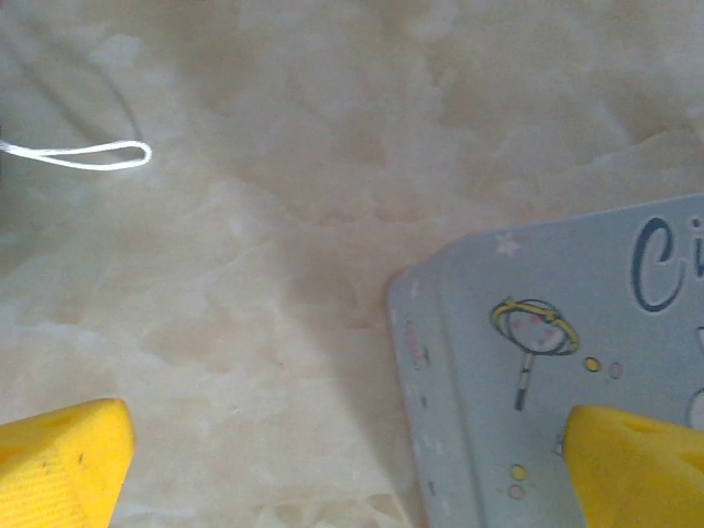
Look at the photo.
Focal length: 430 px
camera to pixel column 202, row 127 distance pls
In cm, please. approximately 17.3cm
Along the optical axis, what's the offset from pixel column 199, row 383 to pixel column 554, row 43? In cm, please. approximately 3.1cm
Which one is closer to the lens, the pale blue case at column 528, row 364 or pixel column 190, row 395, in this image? the pale blue case at column 528, row 364
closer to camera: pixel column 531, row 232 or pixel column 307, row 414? pixel column 531, row 232
